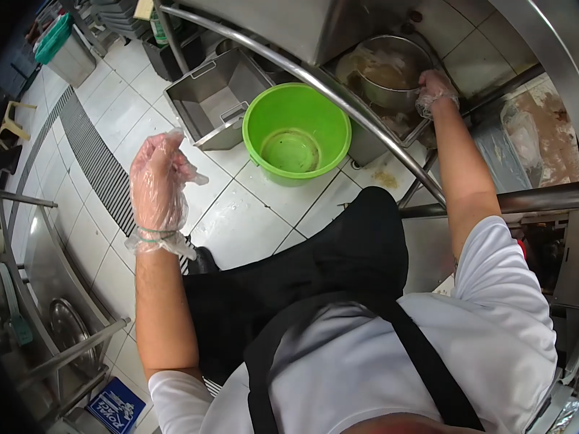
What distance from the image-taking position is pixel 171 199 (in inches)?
9.27

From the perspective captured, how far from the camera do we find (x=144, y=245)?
0.225 meters

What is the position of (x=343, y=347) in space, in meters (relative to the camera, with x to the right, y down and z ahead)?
(0.061, 0.156, 0.227)

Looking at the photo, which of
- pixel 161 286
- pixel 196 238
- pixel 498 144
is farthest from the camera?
pixel 196 238

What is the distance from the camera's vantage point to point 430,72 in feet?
1.106

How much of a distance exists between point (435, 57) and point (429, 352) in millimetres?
1000

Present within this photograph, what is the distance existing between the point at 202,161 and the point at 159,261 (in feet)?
2.211

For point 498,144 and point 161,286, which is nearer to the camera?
point 161,286

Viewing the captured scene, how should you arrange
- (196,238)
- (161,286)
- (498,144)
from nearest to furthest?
(161,286)
(498,144)
(196,238)

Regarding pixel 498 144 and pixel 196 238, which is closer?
pixel 498 144

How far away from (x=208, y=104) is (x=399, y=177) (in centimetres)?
91.2

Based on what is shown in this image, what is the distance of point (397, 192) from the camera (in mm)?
899

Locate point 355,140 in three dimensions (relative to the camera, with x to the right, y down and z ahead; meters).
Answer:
(0.262, -0.309, 0.830)

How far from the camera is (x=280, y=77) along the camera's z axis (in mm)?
761

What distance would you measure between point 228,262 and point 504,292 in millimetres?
828

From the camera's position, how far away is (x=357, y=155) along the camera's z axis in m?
0.833

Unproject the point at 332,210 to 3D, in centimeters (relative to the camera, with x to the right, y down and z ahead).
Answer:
(16.7, -2.7, 85.4)

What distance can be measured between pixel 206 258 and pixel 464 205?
791mm

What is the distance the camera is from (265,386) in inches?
7.40

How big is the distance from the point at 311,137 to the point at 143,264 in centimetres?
74.3

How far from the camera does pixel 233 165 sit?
0.842m

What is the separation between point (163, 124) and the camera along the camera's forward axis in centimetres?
82.9
